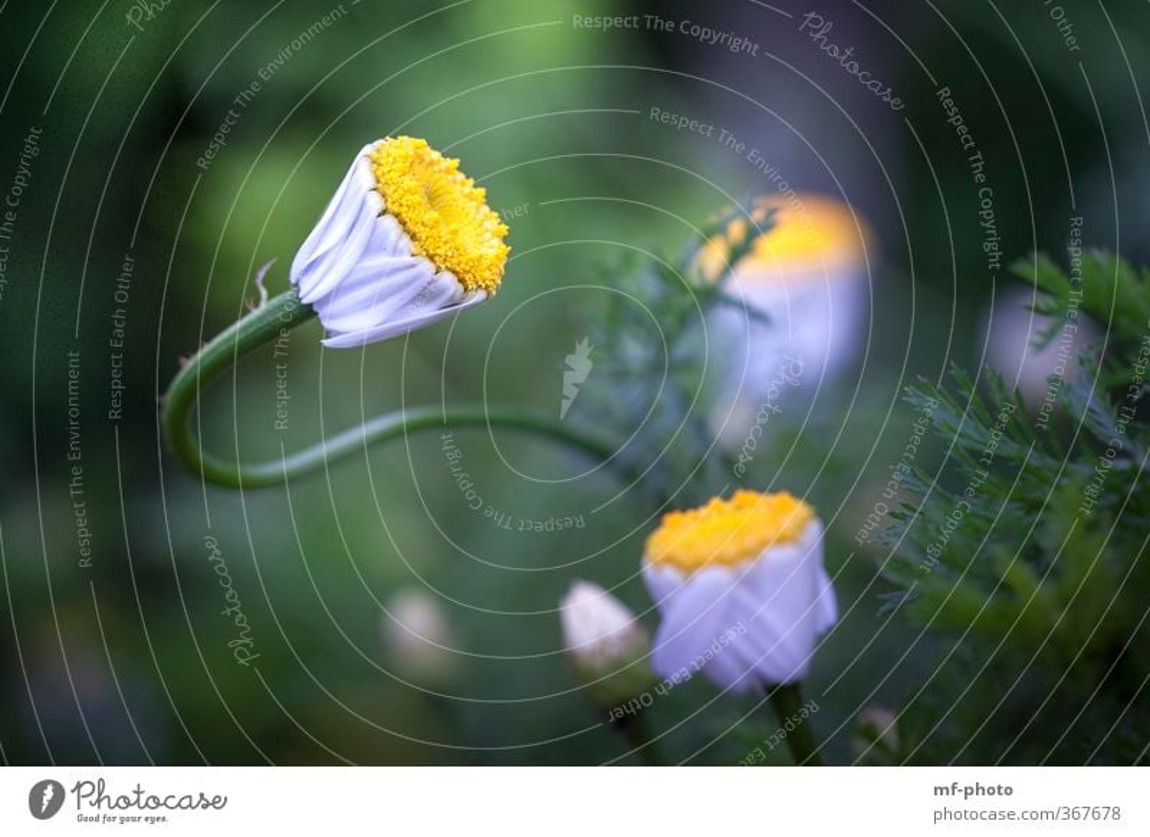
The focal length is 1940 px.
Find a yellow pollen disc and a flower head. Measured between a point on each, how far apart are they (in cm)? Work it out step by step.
Yellow pollen disc: pixel (789, 240), depth ≈ 18.7 cm
Flower head: pixel (785, 304), depth ≈ 18.2 cm
Offset across the image ≈ 0.6 cm
Depth offset = 18.7 - 18.2 = 0.5 cm
Distance = √(offset across the image² + depth offset²) = √(0.6² + 0.5²) = 0.8 cm
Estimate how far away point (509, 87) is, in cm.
19.0
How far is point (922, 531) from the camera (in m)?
0.130
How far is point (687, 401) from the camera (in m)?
0.160
